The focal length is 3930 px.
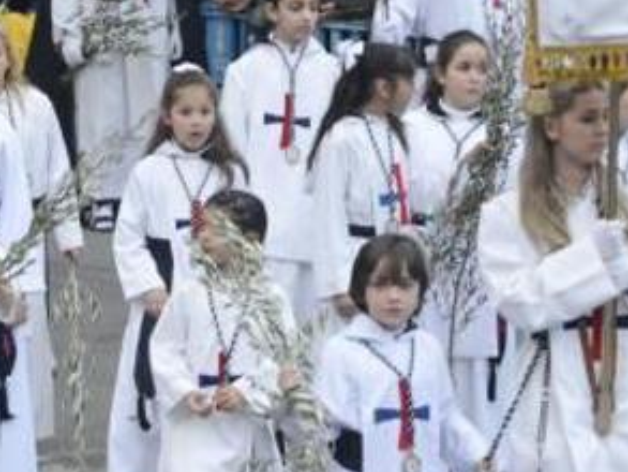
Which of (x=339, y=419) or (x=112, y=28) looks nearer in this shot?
(x=339, y=419)

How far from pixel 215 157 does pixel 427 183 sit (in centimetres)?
77

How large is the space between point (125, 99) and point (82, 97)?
0.22 m

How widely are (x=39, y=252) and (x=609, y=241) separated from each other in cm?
384

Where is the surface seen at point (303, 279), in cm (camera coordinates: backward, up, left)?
(-1388, -16, 4)

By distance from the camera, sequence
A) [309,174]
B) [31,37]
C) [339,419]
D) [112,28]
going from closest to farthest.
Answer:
1. [339,419]
2. [309,174]
3. [112,28]
4. [31,37]

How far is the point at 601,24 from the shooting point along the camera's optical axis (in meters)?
10.1

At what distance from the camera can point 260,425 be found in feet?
36.4

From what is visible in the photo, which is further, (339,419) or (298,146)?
(298,146)

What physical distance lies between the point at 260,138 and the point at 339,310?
5.70 feet

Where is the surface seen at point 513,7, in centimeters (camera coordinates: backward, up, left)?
(-1426, 83, -72)

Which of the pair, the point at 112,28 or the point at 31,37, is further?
the point at 31,37

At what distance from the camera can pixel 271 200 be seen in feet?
47.0

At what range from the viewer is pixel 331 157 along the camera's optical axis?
12970 mm

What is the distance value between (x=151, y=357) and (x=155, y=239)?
4.18 ft

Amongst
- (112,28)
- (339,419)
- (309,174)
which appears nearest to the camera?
(339,419)

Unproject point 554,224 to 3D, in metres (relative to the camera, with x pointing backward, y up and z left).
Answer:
(-9.82, 0.03, -0.60)

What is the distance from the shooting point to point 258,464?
35.6ft

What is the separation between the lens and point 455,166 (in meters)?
13.0

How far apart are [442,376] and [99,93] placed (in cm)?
1053

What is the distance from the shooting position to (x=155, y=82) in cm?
2031

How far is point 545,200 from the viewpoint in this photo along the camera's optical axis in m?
9.85

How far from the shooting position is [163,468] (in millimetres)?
10981
